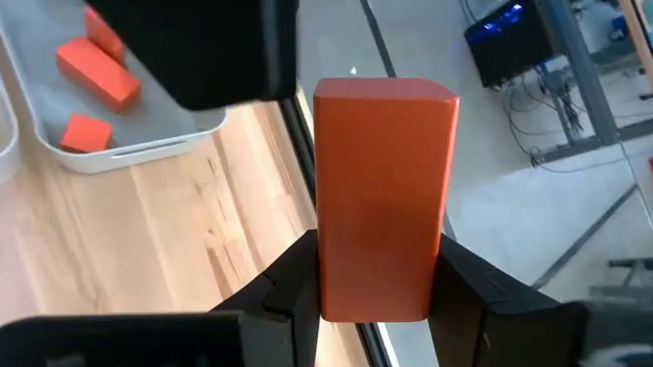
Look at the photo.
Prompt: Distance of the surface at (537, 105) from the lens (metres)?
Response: roughly 3.010 metres

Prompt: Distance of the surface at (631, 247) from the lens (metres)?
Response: roughly 3.398 metres

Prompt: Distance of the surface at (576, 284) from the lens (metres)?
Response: roughly 2.688 metres

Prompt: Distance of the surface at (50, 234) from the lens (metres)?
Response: roughly 0.291 metres

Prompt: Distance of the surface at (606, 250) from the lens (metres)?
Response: roughly 3.109 metres

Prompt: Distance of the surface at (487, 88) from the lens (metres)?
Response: roughly 2.631 metres

